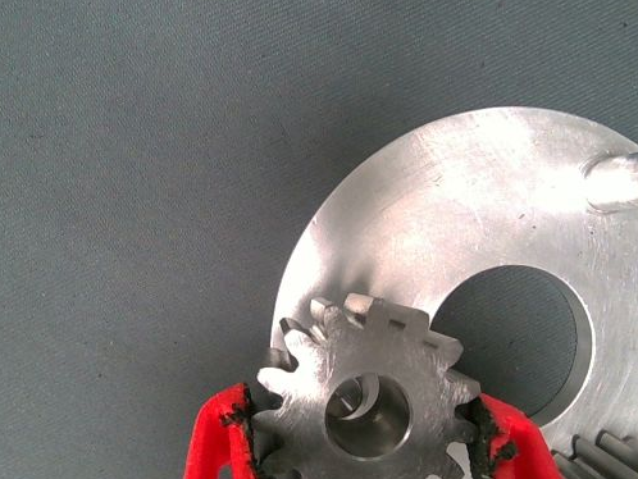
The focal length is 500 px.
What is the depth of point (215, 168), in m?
0.134
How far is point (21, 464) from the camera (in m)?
0.139
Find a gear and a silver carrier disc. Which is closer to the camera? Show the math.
Gear: pixel (365, 422), depth: about 9.7 cm
Silver carrier disc: pixel (484, 190), depth: about 13.4 cm
Compare the depths: 9.7 < 13.4
Closer: gear
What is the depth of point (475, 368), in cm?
14.5
